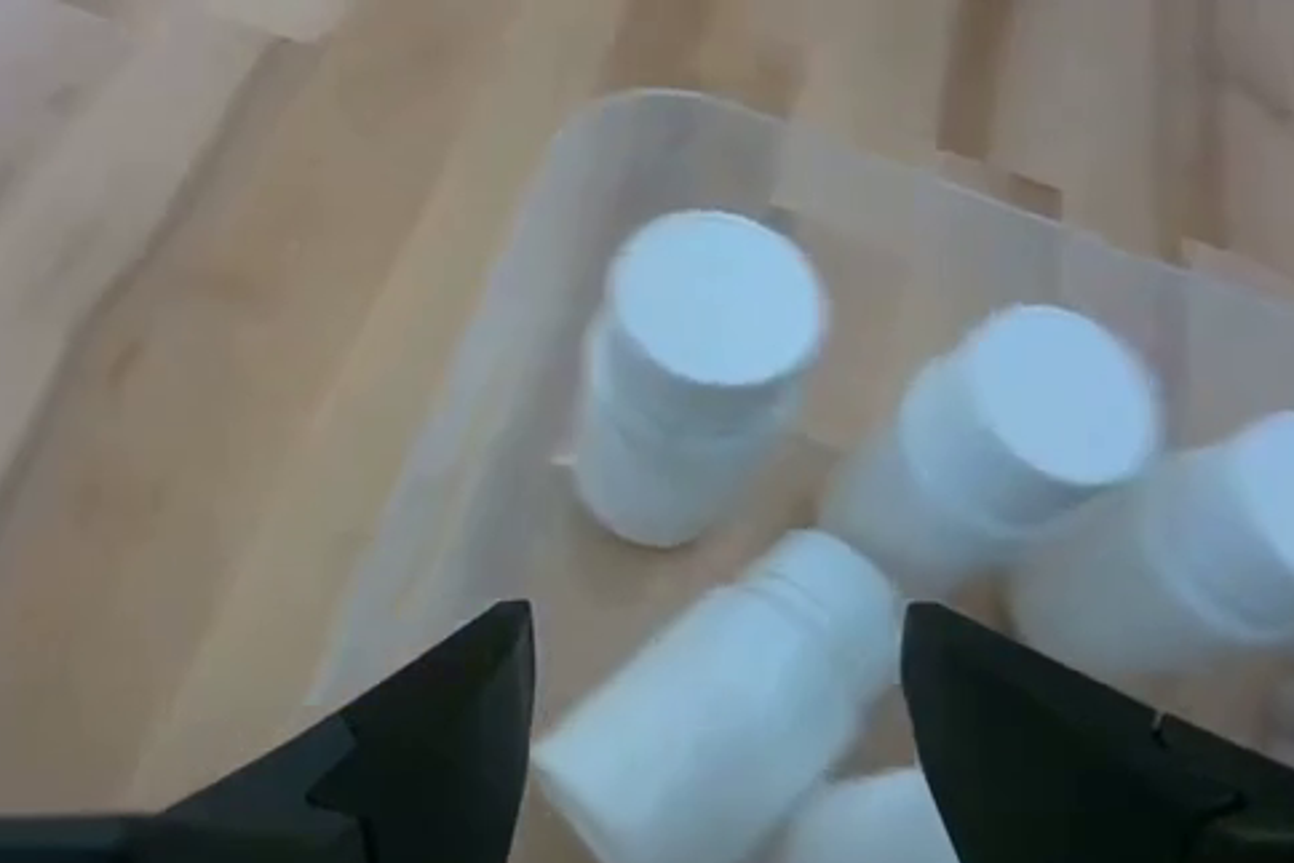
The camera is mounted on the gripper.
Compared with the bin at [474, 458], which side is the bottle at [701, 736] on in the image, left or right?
right
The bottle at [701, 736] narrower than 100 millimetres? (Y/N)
Y
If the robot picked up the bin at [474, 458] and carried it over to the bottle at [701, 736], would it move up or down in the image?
down
